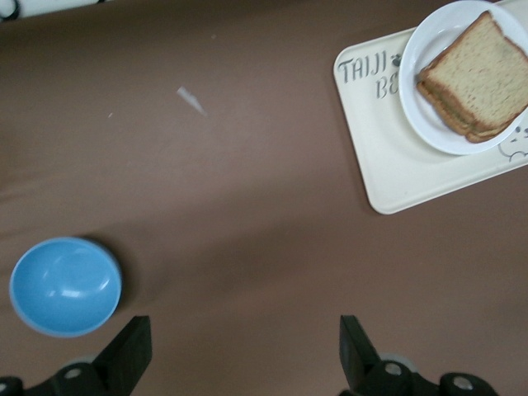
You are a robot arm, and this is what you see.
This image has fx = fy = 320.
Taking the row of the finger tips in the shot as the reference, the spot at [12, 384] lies below it.
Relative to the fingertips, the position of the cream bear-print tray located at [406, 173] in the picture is higher.
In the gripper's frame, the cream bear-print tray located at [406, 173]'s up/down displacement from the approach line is 8 cm up.
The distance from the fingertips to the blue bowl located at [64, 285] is 41 cm.
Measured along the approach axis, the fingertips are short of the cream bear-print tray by 36 cm.
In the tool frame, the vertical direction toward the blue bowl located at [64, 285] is down.
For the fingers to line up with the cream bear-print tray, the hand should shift 24 cm right.
